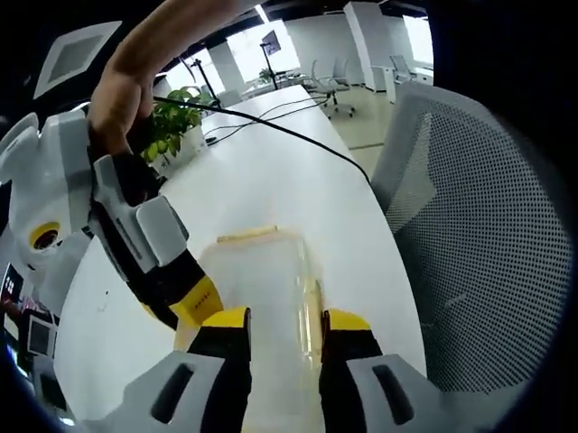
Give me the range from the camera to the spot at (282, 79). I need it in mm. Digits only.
2621

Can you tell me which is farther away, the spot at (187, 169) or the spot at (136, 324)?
spot at (187, 169)

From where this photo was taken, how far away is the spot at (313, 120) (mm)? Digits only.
547

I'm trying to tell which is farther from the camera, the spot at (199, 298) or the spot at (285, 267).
spot at (285, 267)

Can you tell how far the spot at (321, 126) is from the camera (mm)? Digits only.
494

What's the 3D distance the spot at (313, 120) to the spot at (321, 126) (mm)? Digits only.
76

